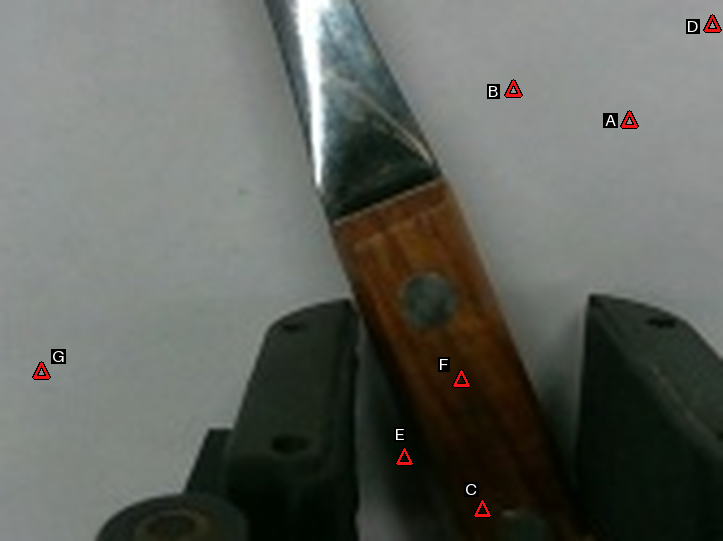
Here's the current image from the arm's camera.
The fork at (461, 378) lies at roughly 9.0cm from the camera.
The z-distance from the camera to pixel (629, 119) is 10.6cm.
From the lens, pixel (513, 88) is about 10.6cm away.
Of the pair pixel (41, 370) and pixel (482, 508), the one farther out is pixel (41, 370).
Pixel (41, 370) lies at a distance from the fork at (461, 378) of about 5.1cm.
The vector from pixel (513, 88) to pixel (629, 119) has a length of 1.4cm.
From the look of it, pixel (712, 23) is 10.5cm from the camera.
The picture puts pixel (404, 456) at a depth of 11.1cm.
